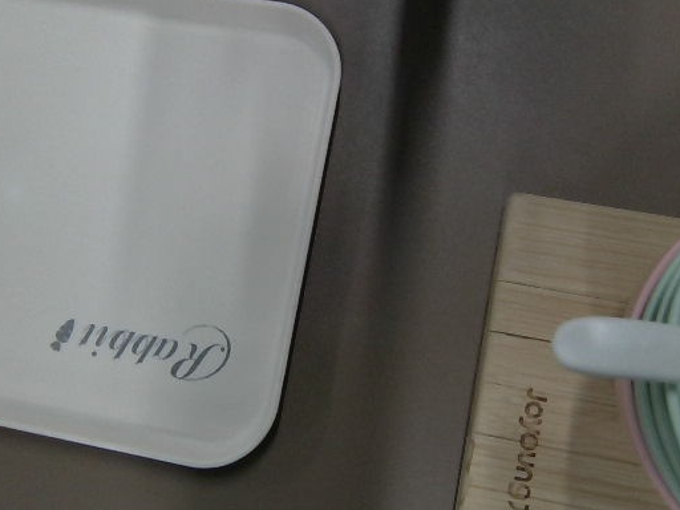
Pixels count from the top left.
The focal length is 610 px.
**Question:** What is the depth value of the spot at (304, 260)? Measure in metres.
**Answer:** 0.291 metres

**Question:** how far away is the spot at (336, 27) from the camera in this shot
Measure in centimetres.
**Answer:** 30.5 centimetres

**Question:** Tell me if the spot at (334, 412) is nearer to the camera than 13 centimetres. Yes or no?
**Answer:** No

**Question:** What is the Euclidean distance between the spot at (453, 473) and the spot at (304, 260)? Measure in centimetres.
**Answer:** 11.9 centimetres

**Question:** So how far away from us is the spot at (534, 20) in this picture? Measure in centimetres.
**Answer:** 29.6 centimetres

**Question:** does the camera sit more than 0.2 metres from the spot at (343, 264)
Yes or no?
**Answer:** Yes

